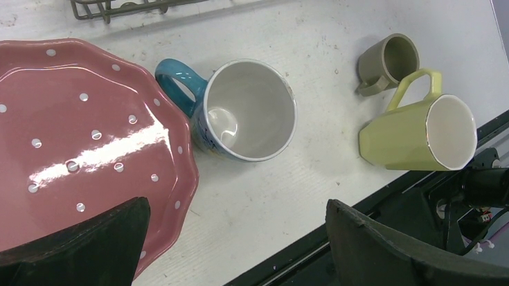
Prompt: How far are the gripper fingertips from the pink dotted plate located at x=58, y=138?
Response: About 16.9 cm from the pink dotted plate located at x=58, y=138.

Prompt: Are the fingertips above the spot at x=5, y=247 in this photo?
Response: Yes.

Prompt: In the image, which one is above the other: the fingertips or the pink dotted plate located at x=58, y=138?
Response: The pink dotted plate located at x=58, y=138 appears above the fingertips in the image.

